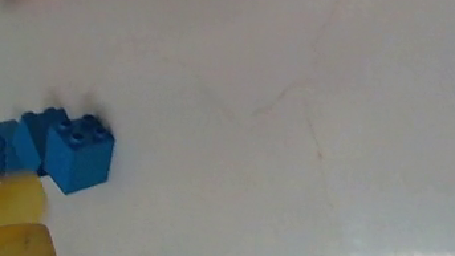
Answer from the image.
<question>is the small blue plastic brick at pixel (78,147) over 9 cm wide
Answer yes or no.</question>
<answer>no</answer>
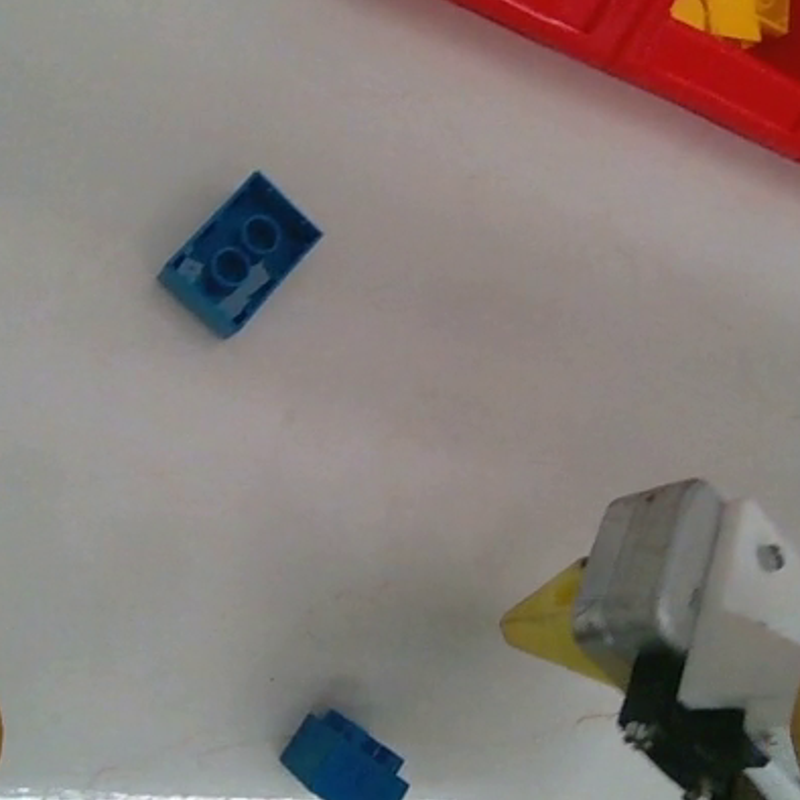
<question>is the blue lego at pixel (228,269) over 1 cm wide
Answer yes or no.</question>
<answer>yes</answer>
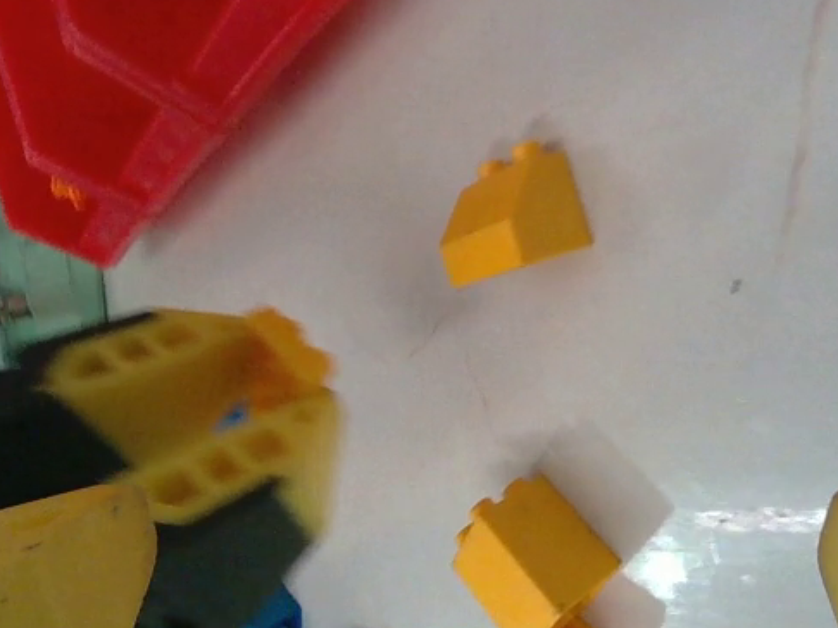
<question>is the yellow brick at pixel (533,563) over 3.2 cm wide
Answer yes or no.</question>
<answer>yes</answer>
